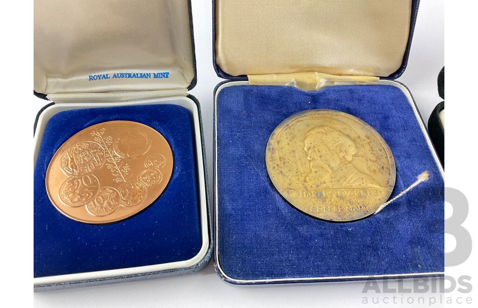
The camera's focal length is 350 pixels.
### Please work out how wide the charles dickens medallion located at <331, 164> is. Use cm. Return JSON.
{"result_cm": 6.0}

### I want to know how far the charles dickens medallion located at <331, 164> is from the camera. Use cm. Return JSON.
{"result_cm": 15.8}

